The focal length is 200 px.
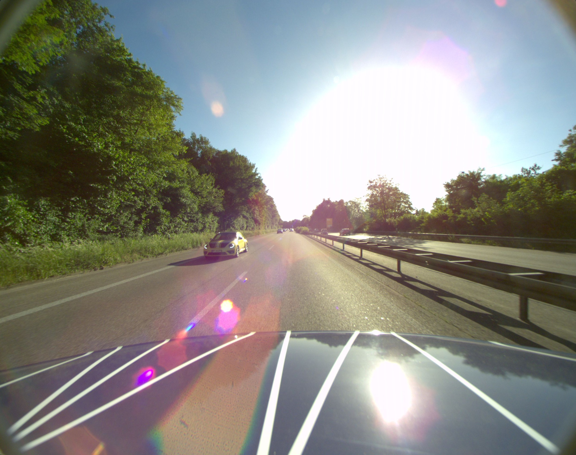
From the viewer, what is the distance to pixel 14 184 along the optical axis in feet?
28.5

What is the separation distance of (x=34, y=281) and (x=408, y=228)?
4081cm

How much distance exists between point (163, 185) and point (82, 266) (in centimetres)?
1219

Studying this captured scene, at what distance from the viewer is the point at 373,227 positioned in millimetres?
51202

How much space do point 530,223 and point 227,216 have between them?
124 feet

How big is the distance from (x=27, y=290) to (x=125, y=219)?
920cm

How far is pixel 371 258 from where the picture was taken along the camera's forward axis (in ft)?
37.9

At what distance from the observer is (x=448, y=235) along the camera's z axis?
21.7 m

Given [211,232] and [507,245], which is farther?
[211,232]

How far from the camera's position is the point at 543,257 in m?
11.1

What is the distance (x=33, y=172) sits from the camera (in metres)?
10.3

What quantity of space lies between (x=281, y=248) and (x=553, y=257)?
1578 cm

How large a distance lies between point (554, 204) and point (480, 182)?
92.1 feet

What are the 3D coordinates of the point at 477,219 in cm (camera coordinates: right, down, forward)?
(1935, -103, 2075)

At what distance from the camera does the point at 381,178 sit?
143 ft

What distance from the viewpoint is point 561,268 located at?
27.7 feet

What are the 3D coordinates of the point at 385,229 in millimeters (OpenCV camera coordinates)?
(20557, -63, 43070)

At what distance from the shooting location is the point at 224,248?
425 inches

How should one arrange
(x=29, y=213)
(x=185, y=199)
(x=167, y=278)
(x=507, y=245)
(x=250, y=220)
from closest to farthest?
(x=167, y=278), (x=29, y=213), (x=507, y=245), (x=185, y=199), (x=250, y=220)

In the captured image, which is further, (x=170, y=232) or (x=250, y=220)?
(x=250, y=220)

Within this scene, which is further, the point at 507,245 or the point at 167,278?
the point at 507,245

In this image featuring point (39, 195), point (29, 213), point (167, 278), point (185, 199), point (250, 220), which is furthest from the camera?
point (250, 220)

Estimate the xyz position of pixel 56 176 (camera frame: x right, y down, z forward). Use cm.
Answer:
(-1189, -271, 1033)
